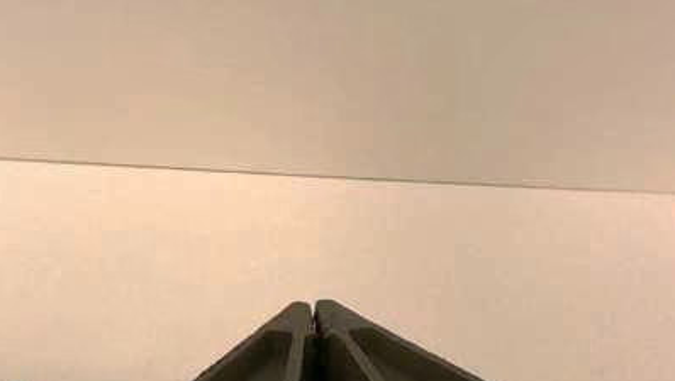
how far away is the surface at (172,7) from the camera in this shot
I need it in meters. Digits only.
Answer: 0.631
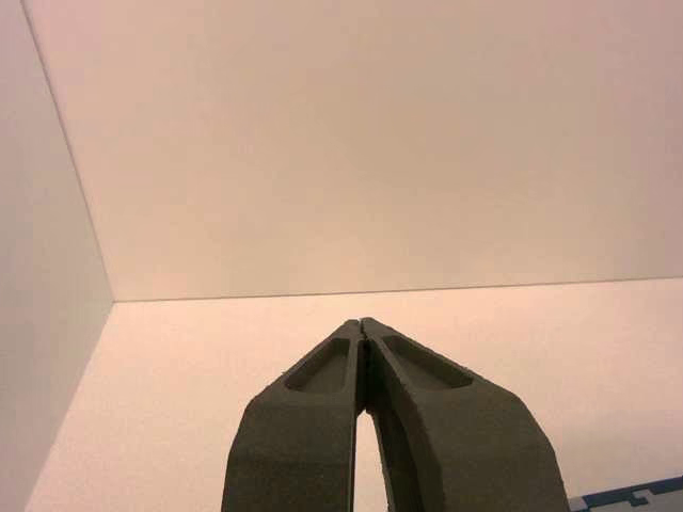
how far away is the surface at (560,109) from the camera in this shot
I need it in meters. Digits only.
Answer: 0.588
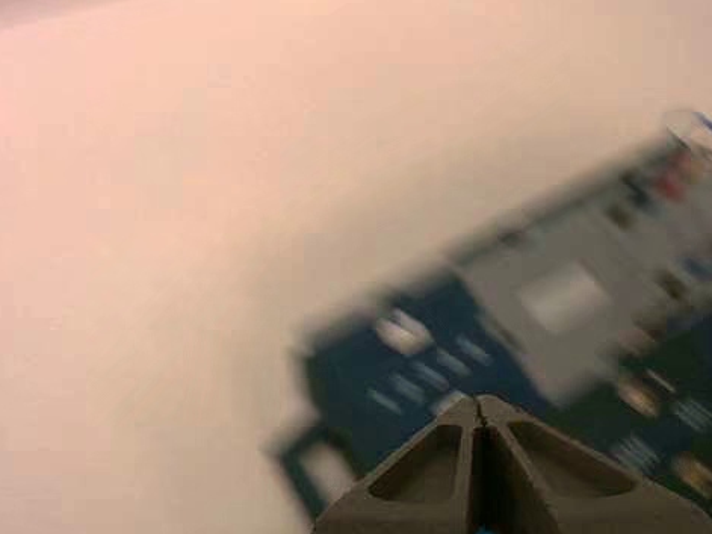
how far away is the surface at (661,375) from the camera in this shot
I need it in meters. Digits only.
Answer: 0.368
